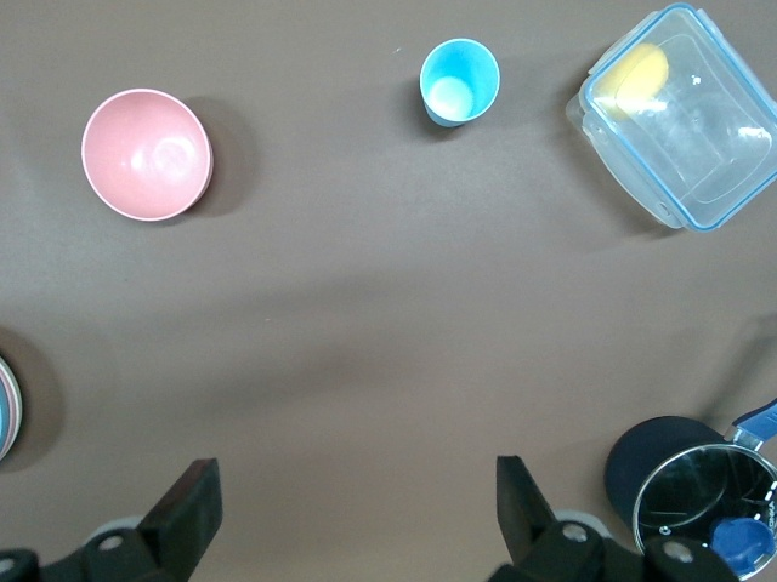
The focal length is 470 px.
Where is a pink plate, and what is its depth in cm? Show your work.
Position in the image: (147, 157)
Edges: (115, 94), (175, 213)
Size in pixels = sqrt((175 - 115)^2 + (213 - 94)^2) = 133 px
Actual size ≈ 13.6 cm
Depth = focal length * actual size / size in pixels = 470 * 13.6 / 133 = 48.1 cm
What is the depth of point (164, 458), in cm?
59.7
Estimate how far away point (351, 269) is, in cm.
55.7
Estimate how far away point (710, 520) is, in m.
0.569
